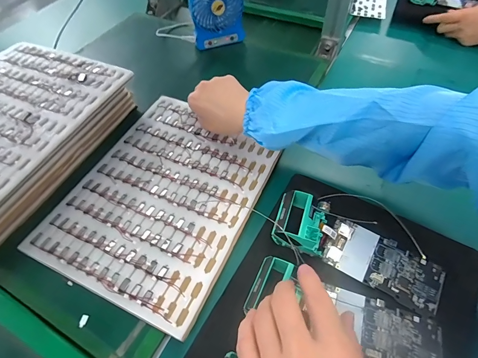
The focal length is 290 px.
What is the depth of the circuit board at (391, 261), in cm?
34.8
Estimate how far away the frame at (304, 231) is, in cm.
36.6
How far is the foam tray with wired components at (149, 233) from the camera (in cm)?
40.8
